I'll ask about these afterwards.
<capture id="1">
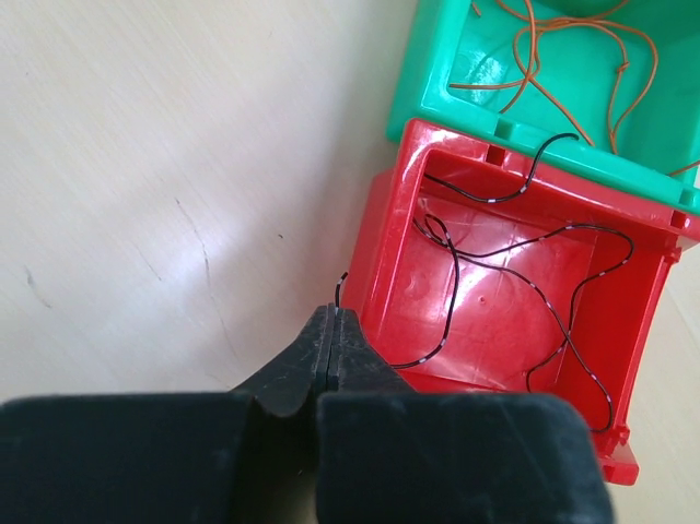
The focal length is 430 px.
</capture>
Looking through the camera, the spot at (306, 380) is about eight centimetres away.
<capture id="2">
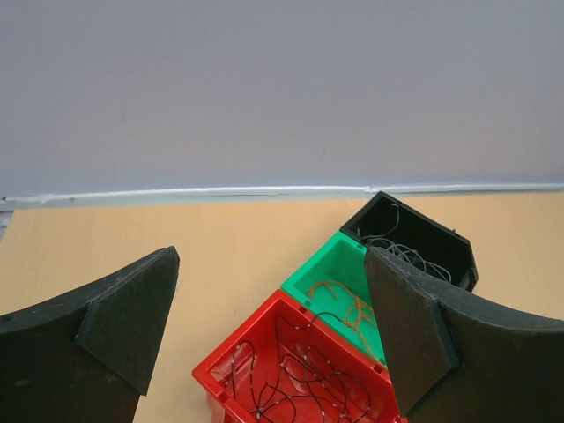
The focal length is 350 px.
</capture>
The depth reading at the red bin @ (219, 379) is thirty centimetres.
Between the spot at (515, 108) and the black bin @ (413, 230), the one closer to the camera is the black bin @ (413, 230).
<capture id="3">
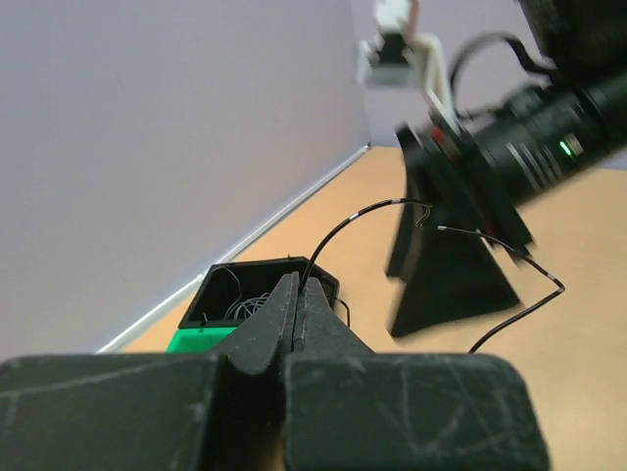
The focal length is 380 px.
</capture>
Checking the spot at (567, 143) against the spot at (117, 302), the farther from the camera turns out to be the spot at (117, 302).
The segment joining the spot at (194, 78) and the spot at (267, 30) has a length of eighteen centimetres.
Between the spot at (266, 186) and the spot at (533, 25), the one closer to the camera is the spot at (533, 25).
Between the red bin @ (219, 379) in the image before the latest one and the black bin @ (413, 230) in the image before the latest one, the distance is thirty-three centimetres.
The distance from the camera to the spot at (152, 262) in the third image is sixty-one centimetres.
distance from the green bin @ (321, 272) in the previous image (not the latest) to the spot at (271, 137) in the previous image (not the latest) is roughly twenty-three centimetres
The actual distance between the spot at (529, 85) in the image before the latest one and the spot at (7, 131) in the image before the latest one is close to seventy-eight centimetres.
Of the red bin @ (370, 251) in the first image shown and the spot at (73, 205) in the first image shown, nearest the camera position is the red bin @ (370, 251) in the first image shown.
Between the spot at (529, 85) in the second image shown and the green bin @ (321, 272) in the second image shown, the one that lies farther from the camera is the spot at (529, 85) in the second image shown.
